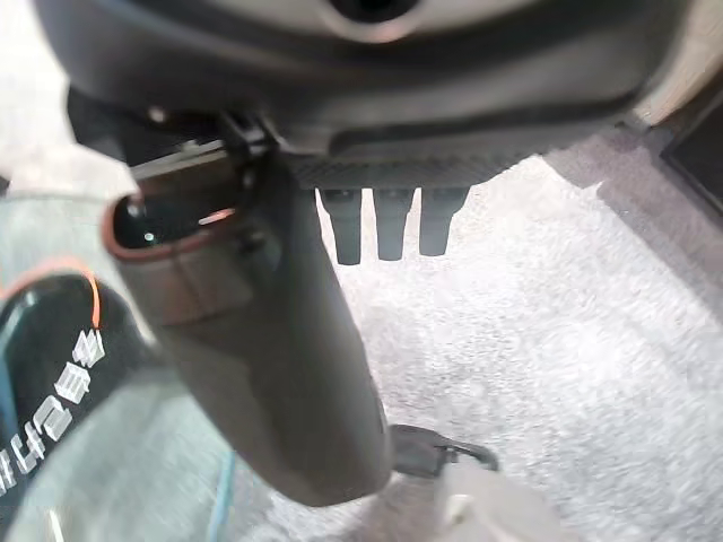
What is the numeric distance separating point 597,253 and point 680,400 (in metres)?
0.238

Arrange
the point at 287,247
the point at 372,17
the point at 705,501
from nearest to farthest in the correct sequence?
the point at 372,17 < the point at 287,247 < the point at 705,501

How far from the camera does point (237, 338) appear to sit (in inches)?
2.54

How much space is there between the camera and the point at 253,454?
0.085 metres

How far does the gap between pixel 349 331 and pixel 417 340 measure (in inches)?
19.62

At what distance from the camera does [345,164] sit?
6.4cm

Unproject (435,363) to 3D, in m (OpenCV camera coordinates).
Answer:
(0.120, 0.133, 0.548)

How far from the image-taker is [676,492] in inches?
17.43

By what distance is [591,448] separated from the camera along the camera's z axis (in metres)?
0.474

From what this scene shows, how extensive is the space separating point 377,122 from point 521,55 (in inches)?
0.82

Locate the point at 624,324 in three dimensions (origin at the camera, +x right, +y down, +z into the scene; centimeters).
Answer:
(39.9, 6.7, 51.5)

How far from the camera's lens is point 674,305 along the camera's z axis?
1.675 ft

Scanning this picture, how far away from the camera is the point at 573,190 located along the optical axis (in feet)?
1.975

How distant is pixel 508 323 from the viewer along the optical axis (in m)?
0.546

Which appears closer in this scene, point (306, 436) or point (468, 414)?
point (306, 436)

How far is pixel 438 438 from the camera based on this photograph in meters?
0.506

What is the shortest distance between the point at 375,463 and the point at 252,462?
36 mm

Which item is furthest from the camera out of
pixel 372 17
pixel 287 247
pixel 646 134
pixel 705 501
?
pixel 646 134

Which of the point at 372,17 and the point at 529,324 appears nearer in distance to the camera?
the point at 372,17

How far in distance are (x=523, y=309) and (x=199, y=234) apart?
1.883ft

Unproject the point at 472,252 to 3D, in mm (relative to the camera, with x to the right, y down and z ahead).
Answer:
(197, -50, 598)

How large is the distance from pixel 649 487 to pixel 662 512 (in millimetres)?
33

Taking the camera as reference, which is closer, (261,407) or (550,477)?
(261,407)
